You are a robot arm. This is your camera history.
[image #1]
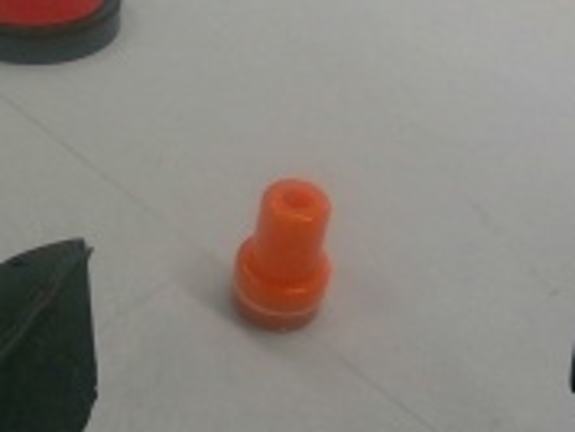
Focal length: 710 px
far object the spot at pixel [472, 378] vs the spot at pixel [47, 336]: spot at pixel [472, 378]
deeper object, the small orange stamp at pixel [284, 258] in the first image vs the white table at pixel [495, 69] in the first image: white table
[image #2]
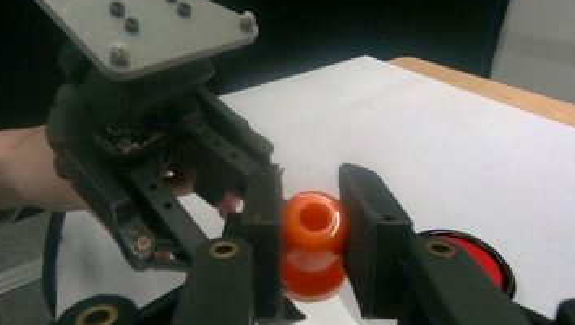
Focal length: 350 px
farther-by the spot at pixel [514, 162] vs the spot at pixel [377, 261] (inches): 10.2
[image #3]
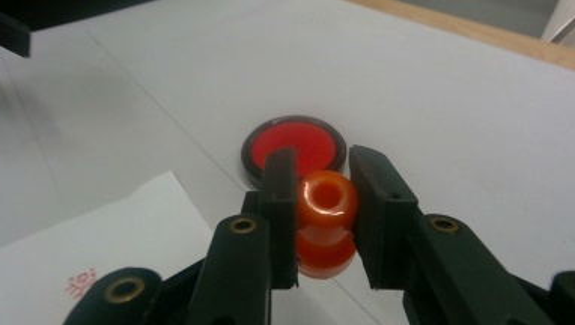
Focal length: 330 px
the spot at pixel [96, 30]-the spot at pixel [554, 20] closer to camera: spot at pixel [96, 30]
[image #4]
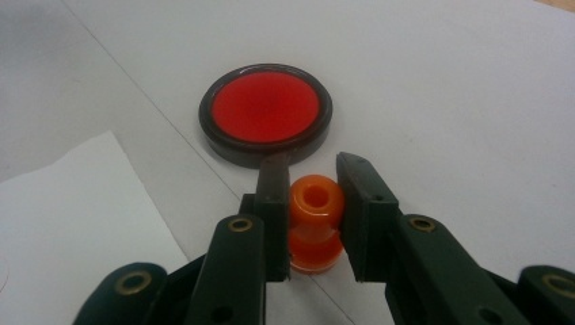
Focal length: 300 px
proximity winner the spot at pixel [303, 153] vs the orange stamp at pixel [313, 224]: orange stamp at pixel [313, 224]
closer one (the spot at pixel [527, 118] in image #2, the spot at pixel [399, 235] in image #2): spot at pixel [399, 235] in image #2
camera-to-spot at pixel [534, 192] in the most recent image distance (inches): 5.2
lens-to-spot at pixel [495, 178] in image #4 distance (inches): 5.4
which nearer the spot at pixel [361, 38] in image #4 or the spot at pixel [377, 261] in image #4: spot at pixel [377, 261] in image #4
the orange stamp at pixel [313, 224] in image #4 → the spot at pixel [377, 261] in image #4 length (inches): 0.8
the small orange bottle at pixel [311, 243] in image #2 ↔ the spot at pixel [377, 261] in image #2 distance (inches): 0.8
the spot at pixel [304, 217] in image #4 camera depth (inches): 3.2
